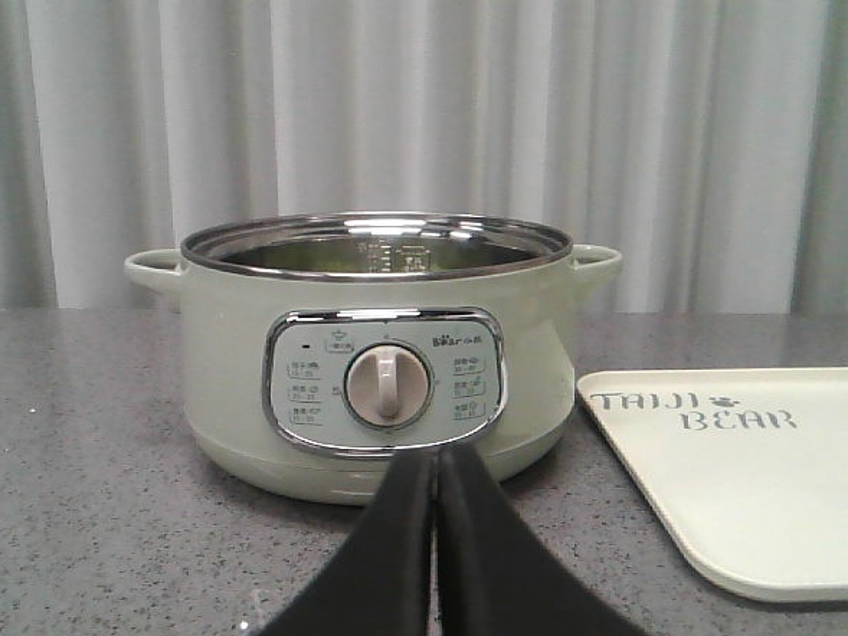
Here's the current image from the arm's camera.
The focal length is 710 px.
Question: Lateral offset, tool tip to the tray?
a) 20.5 cm left
b) 20.5 cm right
Answer: b

Question: Along the viewing direction, how far away is the tray?
a) 92.4 cm
b) 42.4 cm
c) 8.9 cm
d) 19.5 cm
Answer: b

